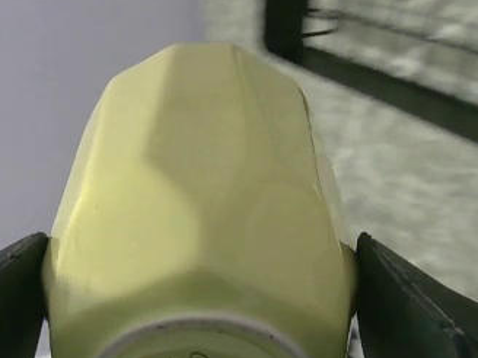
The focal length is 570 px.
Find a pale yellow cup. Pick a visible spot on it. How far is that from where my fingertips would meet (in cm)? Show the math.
Where the fingertips would meet: pixel (200, 248), depth ~ 14.9 cm
Pale yellow cup: pixel (198, 267), depth ~ 10.5 cm
Ahead = object depth - fingertip depth = 10.5 - 14.9 = -4.4 cm
Right of the fingertips ~ 0.1 cm
Down from the fingertips ~ -0.2 cm
Straight-line distance = sqrt(ahead**2 + right**2 + down**2) = sqrt((-4.4)**2 + 0.1**2 + (-0.2)**2) = 4.4 cm
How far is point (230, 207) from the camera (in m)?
0.12
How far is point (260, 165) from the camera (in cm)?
12.7
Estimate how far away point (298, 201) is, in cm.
12.6
